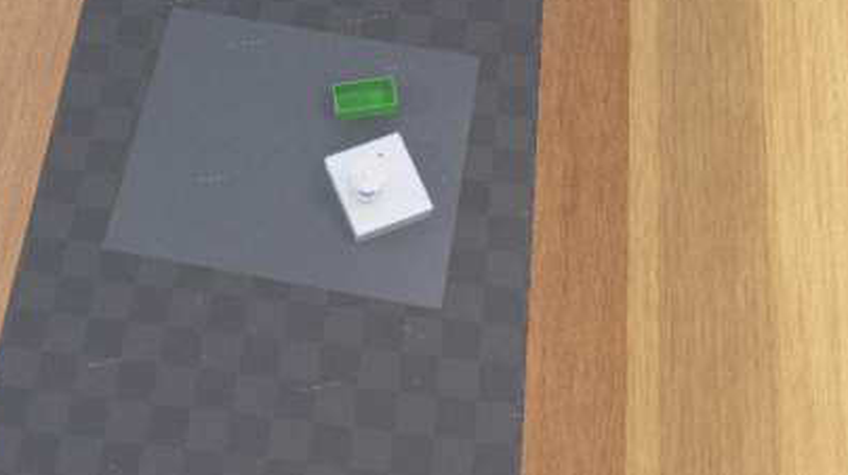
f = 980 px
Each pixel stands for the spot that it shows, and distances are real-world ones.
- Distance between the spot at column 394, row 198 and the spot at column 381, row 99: 14 cm
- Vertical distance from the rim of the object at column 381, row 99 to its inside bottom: 2 cm
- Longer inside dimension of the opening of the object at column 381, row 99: 7 cm
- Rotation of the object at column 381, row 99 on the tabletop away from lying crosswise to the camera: 10 degrees
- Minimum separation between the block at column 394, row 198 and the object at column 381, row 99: 4 cm
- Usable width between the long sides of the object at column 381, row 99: 3 cm
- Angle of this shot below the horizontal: 69 degrees
